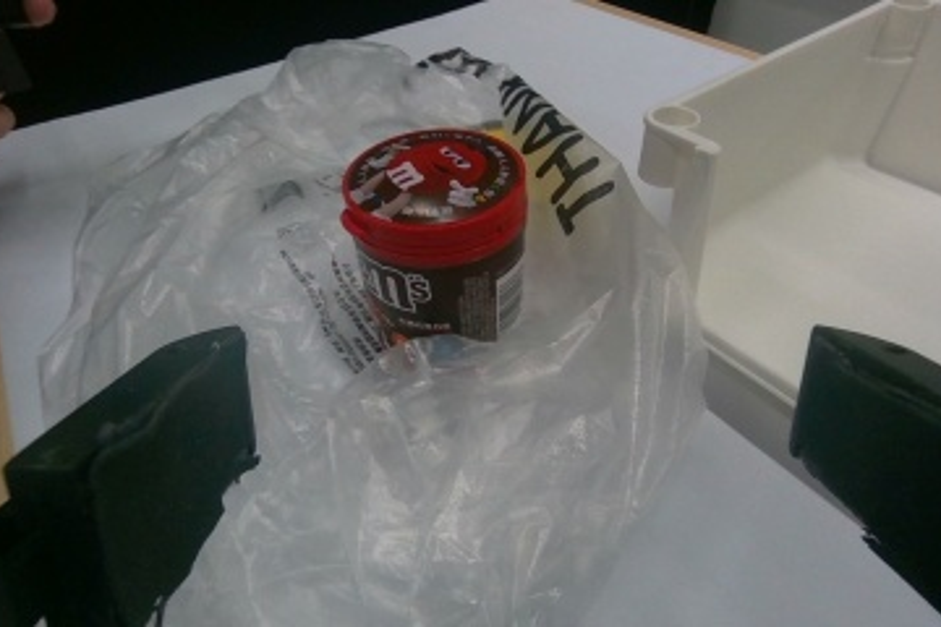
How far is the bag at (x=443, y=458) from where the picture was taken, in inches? 6.6 in
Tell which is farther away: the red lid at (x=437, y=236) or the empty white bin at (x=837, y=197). the empty white bin
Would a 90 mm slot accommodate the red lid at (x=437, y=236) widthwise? yes
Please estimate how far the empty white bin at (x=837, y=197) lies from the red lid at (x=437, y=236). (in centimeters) 23.5 cm
